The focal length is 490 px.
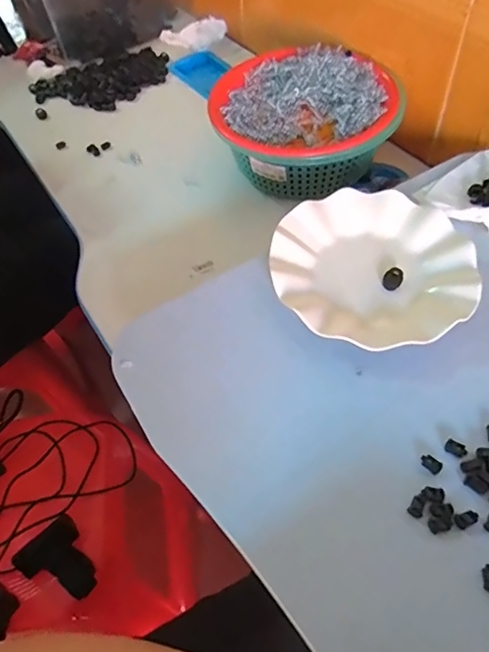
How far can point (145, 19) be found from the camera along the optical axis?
0.97 metres

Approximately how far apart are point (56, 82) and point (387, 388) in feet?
2.64

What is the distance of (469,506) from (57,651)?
281 millimetres

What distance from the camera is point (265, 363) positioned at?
0.41 meters

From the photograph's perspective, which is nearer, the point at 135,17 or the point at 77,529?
the point at 77,529

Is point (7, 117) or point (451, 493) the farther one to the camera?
point (7, 117)

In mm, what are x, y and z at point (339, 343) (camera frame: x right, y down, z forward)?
(82, 15, 421)

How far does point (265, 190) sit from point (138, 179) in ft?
0.62

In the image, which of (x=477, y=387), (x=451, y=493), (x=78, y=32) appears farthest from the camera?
(x=78, y=32)

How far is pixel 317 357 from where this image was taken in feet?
1.36

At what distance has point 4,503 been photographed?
60.9 centimetres

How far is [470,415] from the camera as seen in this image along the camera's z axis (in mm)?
385

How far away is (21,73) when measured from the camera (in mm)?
901

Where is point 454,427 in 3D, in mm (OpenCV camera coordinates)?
(162, 78, 380)

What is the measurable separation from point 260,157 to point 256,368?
297mm

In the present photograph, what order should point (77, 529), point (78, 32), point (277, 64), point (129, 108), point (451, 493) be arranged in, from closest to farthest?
point (451, 493) < point (77, 529) < point (277, 64) < point (129, 108) < point (78, 32)

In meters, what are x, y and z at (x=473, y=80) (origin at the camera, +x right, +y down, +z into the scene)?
(0.258, -0.276, 0.553)

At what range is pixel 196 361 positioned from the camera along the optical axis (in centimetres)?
41.8

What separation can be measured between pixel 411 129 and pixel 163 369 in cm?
61.2

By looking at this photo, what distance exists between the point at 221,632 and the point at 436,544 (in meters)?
0.25

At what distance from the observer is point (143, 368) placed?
0.42 m

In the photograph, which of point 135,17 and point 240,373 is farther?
point 135,17

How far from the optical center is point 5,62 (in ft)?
3.11
